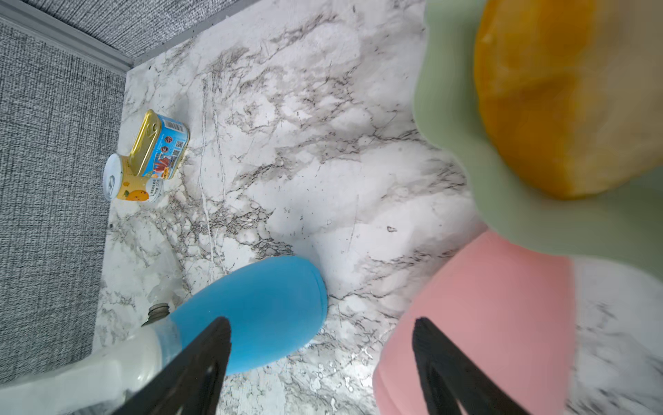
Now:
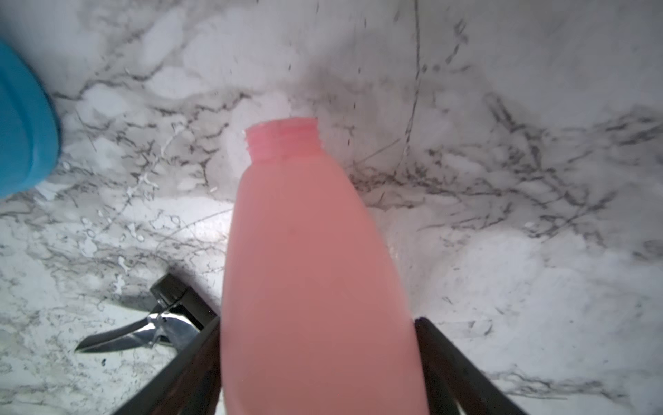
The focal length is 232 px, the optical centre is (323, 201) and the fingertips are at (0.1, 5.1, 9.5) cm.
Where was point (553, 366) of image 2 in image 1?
out of view
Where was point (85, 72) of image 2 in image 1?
[349, 288]
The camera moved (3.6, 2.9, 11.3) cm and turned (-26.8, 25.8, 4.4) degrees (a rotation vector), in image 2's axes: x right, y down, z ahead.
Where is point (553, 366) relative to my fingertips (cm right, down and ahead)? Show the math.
In image 1: out of view, so can't triangulate
Depth by eye ≈ 14.7 cm
Right of the camera ≈ 14.6 cm
Down from the camera ≈ 9.8 cm
From the fingertips = (right, down, depth) − fingertips = (14.6, 9.8, 14.7) − (0.1, 5.1, 9.5) = (14.5, 4.7, 5.2) cm
If I closed now, would that point be between the fingertips? no
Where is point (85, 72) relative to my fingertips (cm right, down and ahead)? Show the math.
In image 1: (349, 288)
Lens distortion: small
Corrected for the turn = (349, 288) rotated by (26.8, -25.8, -4.4) degrees = (243, 177)
Parallax in x = 243 − 85 = 158 px
Pixels from centre = 243 − 323 = -80 px
Depth = (focal length × move right − pixels from centre × move ahead) ÷ parallax = (232 × 3.6 − (-80) × 11.3) ÷ 158 = (835.2 − (-904)) ÷ 158 = 1739.2 ÷ 158 = 11.0 cm
Right of the camera ≈ -11.3 cm
Down from the camera ≈ -5.7 cm
From the fingertips = (right, down, depth) − fingertips = (-11.3, -5.7, 11.0) − (0.1, 5.1, 9.5) = (-11.4, -10.8, 1.5) cm
If I closed now, would that point be between the fingertips? no
